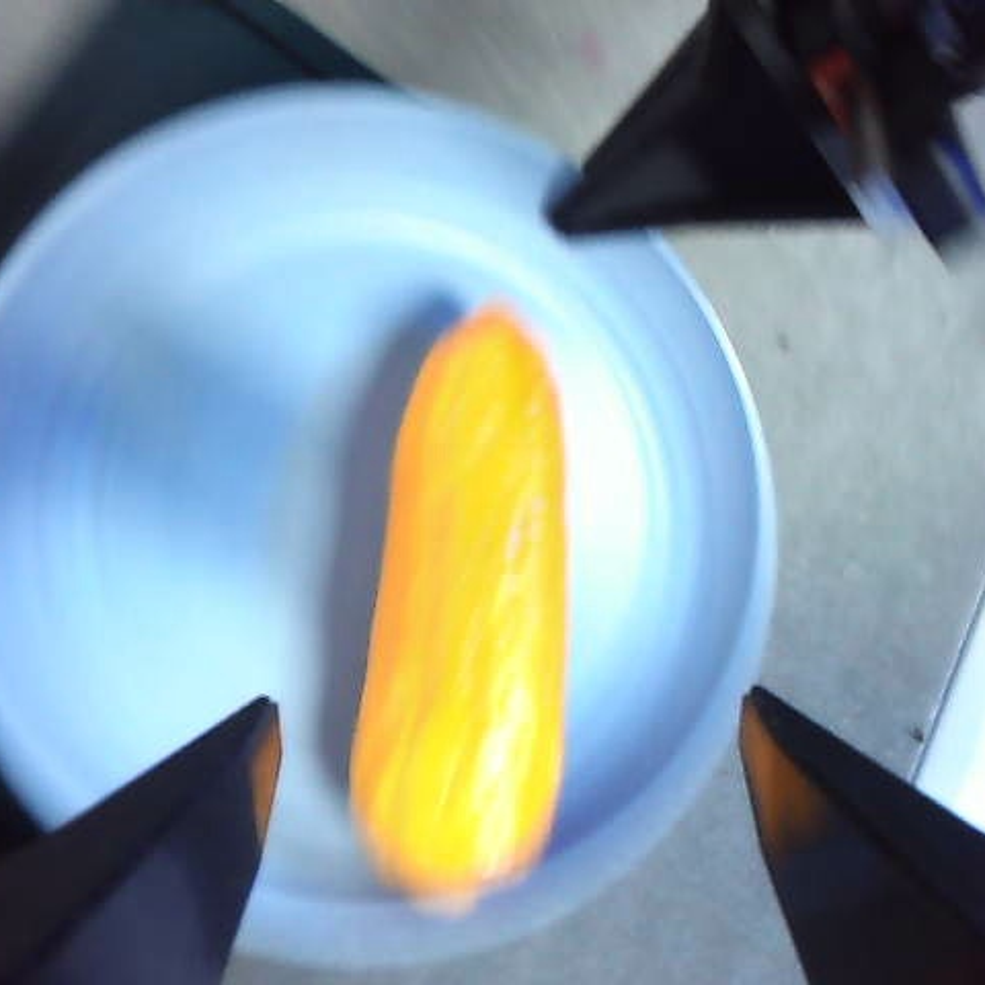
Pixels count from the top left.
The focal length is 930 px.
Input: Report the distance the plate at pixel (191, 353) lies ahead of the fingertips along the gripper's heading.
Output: Approximately 143 millimetres.
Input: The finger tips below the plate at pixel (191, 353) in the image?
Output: Yes.
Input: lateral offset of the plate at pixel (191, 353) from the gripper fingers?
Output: Probably 88 millimetres left.
